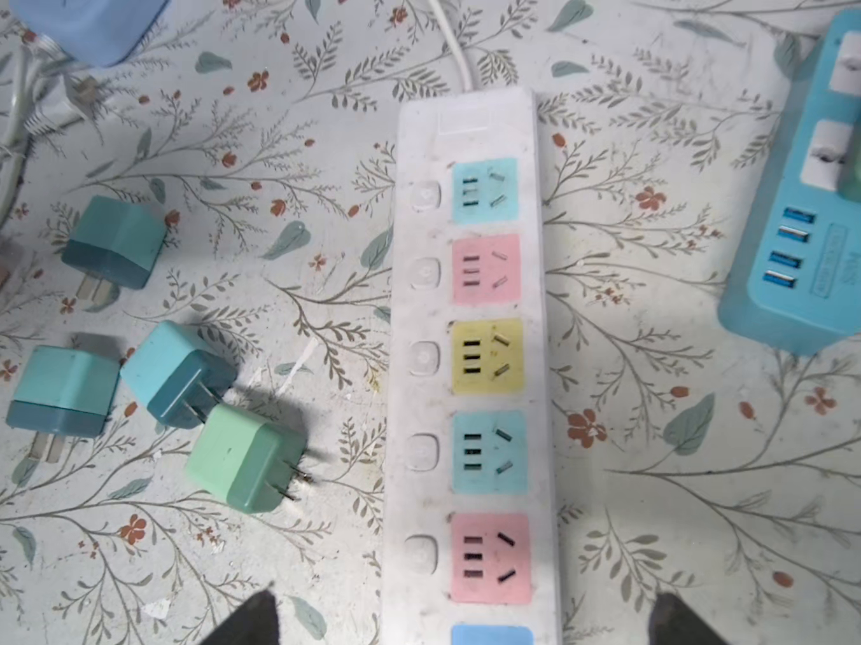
If you counted objects on each side of the photo's vertical midline, which side's count, left or right, would leave out the green plug?
right
Would a gripper starting at the right edge of the image have less or more risk of hitting the green plug than one at the left edge?
less
With pixel x growing to the right, is the x of the blue strip at column 803, row 277 minus the x of the white power strip at column 405, row 396 negative or positive?
positive
To close the horizontal gap between the blue strip at column 803, row 277 and the gripper by moving only the blue strip at column 803, row 277, should it be shifted right or left?
left
